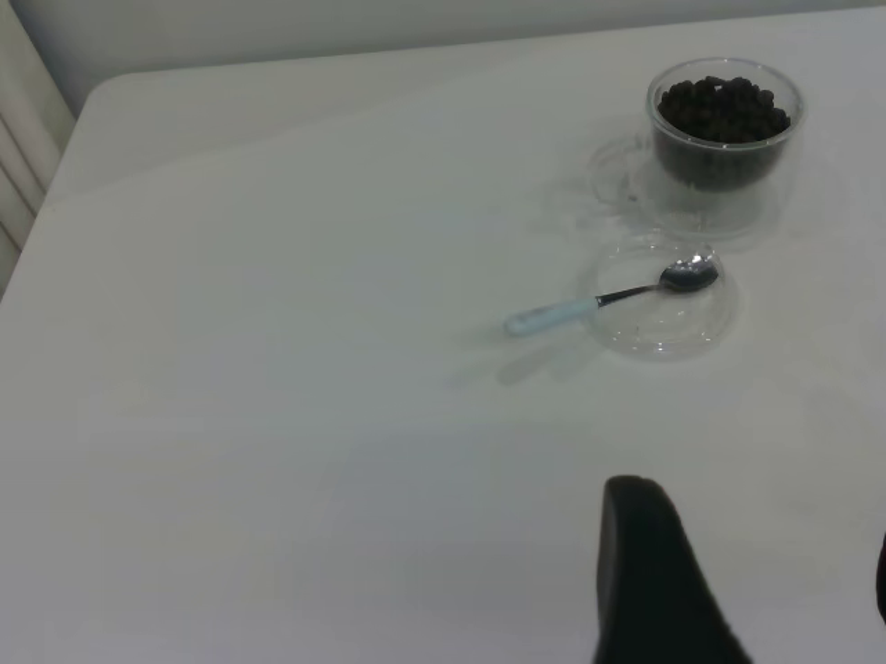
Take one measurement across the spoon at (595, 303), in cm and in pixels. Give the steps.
Physical span ≈ 13.1 cm
Endpoints: (505, 331), (714, 267)
Span in pixels = √((714 − 505)² + (331 − 267)²) = 219 px
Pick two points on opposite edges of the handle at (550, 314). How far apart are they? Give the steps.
Physical span ≈ 5.7 cm
Endpoints: (505, 330), (595, 300)
Span in pixels = √((595 − 505)² + (330 − 300)²) = 95 px
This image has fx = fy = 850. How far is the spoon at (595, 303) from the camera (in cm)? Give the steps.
Depth = focal length × physical span / span in pixels = 850 × 13.1 / 219 = 50.8 cm
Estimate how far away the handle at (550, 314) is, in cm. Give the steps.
Depth = focal length × physical span / span in pixels = 850 × 5.7 / 95 = 51.0 cm
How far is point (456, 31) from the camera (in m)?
0.677
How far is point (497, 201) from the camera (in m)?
0.558
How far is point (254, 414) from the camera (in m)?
0.465
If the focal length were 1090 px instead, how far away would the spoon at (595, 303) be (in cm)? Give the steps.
Depth = focal length × physical span / span in pixels = 1090 × 13.1 / 219 = 65.2 cm
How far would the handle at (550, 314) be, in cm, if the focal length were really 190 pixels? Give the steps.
Depth = focal length × physical span / span in pixels = 190 × 5.7 / 95 = 11.4 cm
